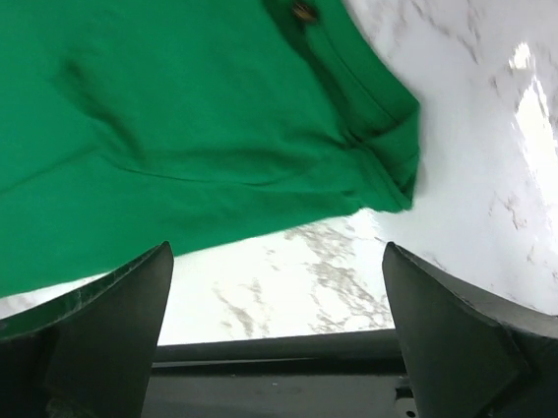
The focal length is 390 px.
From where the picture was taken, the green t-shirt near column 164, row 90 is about 266 mm away.
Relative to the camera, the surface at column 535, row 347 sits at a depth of 60 mm.
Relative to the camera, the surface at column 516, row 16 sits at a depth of 170 mm.
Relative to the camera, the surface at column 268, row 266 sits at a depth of 291 mm.
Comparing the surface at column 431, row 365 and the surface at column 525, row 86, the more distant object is the surface at column 525, row 86.
